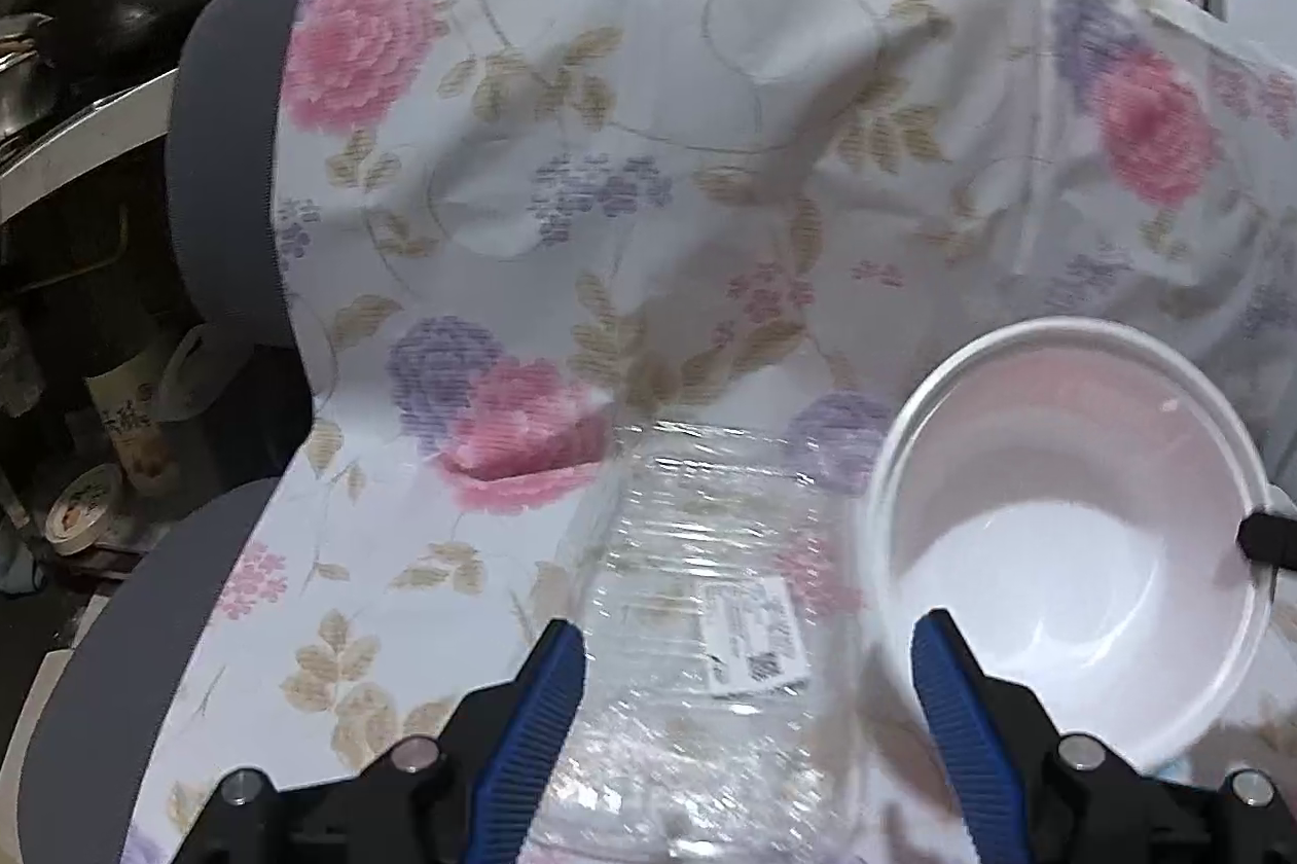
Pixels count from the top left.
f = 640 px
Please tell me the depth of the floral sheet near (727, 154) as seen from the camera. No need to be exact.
29 cm.

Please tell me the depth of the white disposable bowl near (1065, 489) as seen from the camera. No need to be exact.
21 cm.

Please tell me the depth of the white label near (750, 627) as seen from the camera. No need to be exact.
27 cm.

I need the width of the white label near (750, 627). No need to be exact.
4 cm.

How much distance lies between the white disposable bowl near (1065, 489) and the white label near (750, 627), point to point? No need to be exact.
14 cm.

